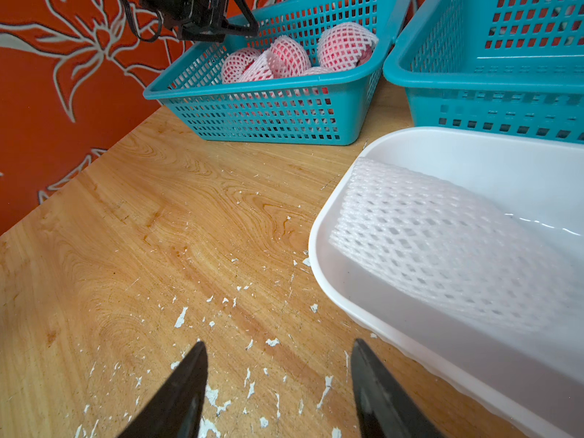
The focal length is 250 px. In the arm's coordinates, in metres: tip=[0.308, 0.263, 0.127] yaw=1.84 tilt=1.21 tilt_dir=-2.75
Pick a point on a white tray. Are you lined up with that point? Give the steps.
White tray: at (556, 379)
Where the gripper would land if lowered straight down: (327, 397)
Offset right in the image ≈ 0.137 m
Offset up in the image ≈ 0.005 m
Image right, in the arm's axes = (cos(yaw), sin(yaw)) = (cos(1.84), sin(1.84)) = (-0.266, 0.964)
Image up, in the arm's axes = (-sin(yaw), cos(yaw)) = (-0.964, -0.266)
Move = offset right · image right + offset up · image up = 0.137 · (-0.266, 0.964) + 0.005 · (-0.964, -0.266) = (-0.041, 0.131) m
Goal = tip + move = (0.308, 0.263) + (-0.041, 0.131) = (0.267, 0.394) m
Distance to move = √((-0.041)² + 0.131²) = 0.137 m
Lined up (within 0.02 m)? 0.137 ≥ 0.02, so no
